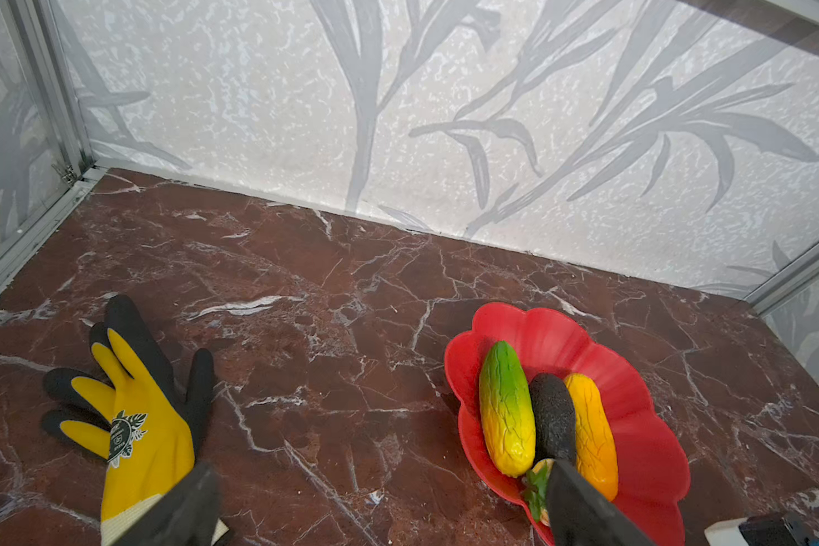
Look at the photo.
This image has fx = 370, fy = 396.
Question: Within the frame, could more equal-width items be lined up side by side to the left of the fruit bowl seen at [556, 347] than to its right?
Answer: yes

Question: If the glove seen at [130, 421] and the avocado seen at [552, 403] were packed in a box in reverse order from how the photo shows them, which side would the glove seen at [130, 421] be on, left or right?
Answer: right

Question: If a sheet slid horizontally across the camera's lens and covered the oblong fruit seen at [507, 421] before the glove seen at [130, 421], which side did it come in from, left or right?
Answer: right

